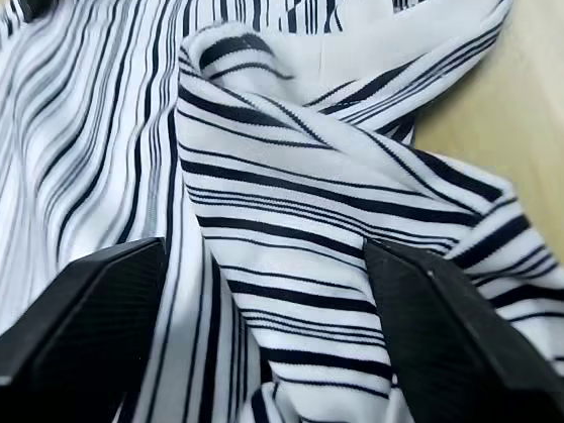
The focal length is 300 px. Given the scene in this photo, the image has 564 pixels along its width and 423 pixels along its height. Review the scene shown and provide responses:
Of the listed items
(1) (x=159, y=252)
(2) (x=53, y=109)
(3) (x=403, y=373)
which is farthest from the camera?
(2) (x=53, y=109)

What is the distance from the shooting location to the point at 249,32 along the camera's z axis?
127mm

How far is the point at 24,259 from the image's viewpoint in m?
0.12

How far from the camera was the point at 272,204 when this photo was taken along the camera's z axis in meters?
0.10

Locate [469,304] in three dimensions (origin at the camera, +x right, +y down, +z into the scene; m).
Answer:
(0.036, 0.018, 0.059)

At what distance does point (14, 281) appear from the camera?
121mm

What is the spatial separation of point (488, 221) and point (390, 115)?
0.05 m

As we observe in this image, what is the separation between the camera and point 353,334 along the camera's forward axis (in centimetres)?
8.0

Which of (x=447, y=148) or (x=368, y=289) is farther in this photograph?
(x=447, y=148)

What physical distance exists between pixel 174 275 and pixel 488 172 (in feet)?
0.36

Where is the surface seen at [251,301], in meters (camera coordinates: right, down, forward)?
(-0.009, 0.027, 0.090)

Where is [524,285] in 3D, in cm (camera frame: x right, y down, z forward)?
(6.6, 2.0, 8.4)

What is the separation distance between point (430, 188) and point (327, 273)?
0.04 m

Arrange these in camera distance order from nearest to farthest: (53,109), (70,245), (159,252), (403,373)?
(403,373) < (159,252) < (70,245) < (53,109)

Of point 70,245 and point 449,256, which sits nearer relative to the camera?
point 449,256

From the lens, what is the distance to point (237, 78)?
0.12 meters

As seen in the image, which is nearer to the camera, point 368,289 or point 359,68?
point 368,289

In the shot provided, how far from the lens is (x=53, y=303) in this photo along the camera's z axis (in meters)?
0.06

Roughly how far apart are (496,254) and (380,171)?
0.133ft

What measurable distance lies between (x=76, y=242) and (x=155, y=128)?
5.7 centimetres

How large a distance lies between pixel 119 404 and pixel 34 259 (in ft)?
0.29

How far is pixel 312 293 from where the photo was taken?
3.48 inches

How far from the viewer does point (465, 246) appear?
0.301 feet
